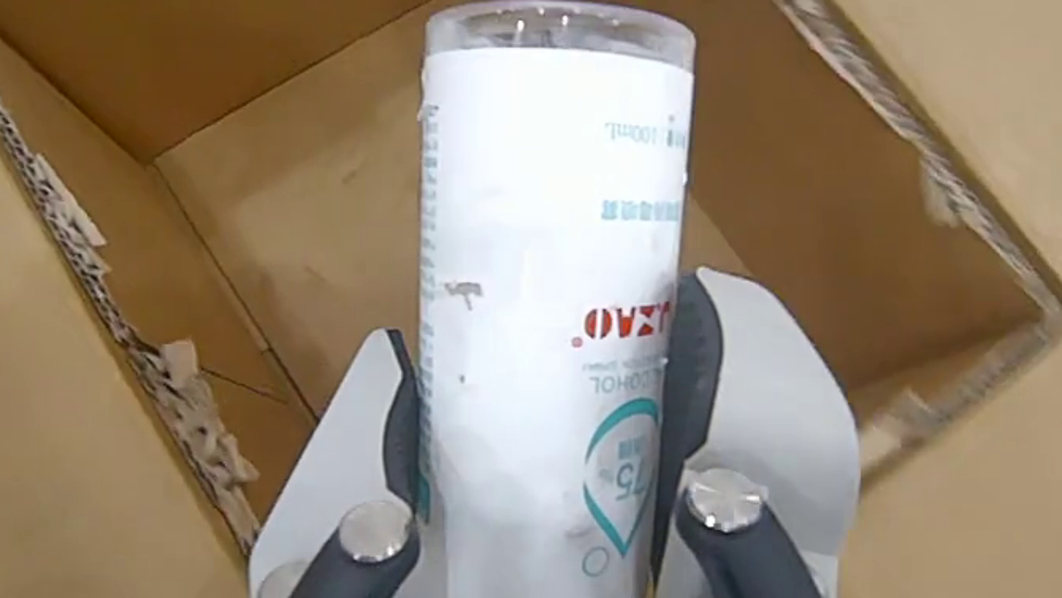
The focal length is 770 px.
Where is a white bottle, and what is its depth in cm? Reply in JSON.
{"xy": [555, 118], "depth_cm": 9.8}
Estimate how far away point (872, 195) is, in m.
0.256
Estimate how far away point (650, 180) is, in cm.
10.6
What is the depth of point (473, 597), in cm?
11.1
